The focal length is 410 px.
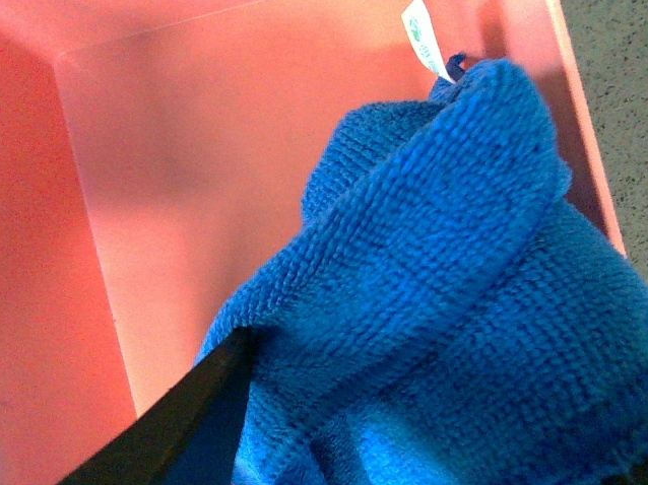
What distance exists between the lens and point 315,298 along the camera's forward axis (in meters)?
0.083

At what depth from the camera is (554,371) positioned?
0.224 feet

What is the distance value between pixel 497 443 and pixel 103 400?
22.5 centimetres

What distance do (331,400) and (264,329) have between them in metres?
0.021

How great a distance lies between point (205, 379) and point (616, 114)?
27.4 cm

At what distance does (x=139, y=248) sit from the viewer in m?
0.242

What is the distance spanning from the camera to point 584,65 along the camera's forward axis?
238mm

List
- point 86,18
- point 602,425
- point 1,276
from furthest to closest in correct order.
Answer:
point 86,18
point 1,276
point 602,425

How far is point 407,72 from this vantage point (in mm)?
236

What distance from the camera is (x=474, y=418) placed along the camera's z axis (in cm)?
7.1

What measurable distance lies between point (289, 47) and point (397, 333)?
0.213 m

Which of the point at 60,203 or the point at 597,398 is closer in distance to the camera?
the point at 597,398

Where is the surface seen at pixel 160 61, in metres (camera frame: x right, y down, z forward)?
(-0.100, -0.111, 0.247)

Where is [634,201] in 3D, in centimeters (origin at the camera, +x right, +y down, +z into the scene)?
(18.3, -2.4, 23.6)

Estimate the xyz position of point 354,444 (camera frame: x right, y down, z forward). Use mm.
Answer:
(7, 47, 92)

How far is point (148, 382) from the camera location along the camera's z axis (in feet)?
0.792

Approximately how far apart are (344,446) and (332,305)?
37 mm

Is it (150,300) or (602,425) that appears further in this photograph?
(150,300)

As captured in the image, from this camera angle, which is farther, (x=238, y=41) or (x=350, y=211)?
(x=238, y=41)

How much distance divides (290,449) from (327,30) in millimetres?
231

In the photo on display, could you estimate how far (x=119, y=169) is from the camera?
0.798ft

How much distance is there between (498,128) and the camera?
0.073 metres

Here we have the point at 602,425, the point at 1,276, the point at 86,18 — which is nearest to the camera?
the point at 602,425
